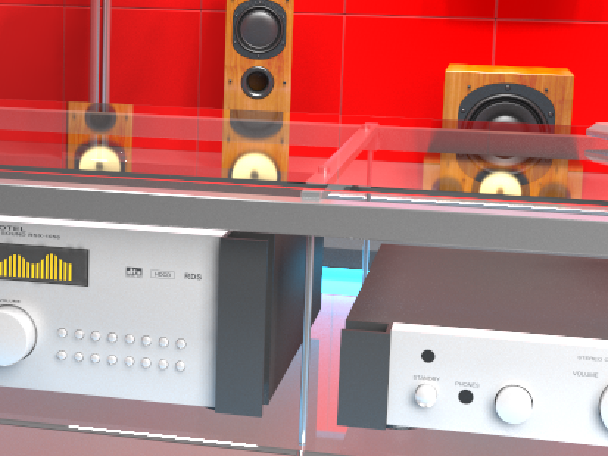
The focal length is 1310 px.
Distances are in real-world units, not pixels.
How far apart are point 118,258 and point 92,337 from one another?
0.07 metres

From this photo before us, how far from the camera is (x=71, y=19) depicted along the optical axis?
4.57m

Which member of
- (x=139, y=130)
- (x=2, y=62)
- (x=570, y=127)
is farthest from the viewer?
(x=2, y=62)

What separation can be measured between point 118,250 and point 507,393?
32cm

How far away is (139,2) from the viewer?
4.53 m

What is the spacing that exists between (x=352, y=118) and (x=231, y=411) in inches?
20.4

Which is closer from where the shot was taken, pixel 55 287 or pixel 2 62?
pixel 55 287

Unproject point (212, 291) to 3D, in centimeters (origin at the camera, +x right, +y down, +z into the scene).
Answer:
(-7, 5, 104)

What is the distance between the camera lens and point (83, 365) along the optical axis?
3.51ft

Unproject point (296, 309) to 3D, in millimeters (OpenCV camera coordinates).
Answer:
(-7, 75, 1208)

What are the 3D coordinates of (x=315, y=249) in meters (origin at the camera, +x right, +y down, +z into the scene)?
(0.01, 0.02, 1.32)

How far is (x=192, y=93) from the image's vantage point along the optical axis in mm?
4557

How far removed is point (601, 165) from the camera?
114cm

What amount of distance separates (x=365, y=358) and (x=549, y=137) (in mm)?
426

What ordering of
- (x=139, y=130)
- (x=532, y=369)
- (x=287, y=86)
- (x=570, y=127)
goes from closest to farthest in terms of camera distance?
(x=532, y=369) → (x=139, y=130) → (x=570, y=127) → (x=287, y=86)

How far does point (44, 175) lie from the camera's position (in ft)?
4.29

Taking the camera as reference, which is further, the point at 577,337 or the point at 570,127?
the point at 570,127

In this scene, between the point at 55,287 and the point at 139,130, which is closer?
the point at 55,287

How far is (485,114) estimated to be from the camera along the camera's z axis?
382cm

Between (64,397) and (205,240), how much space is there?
201mm

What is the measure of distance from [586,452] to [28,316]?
1.50 ft

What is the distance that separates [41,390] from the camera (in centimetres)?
113

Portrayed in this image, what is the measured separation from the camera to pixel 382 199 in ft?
12.2
